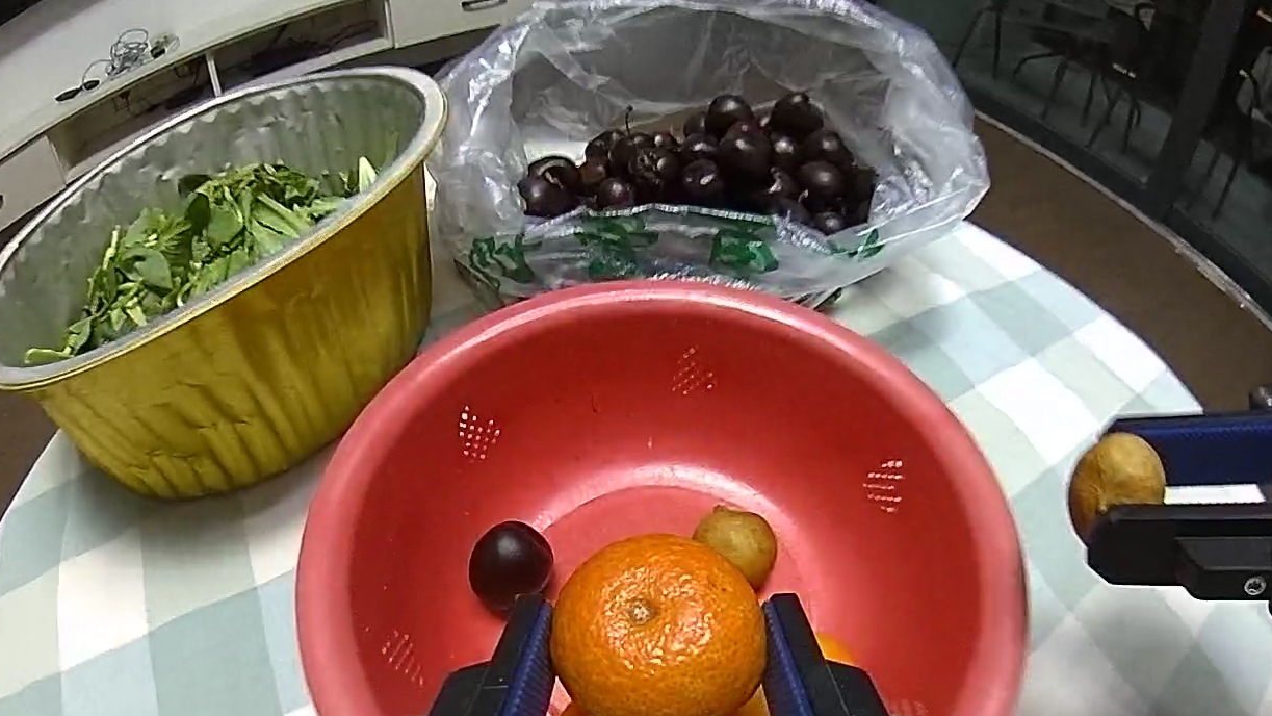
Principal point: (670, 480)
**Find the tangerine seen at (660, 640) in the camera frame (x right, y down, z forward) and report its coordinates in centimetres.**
(0.1, 3.1, 10.3)

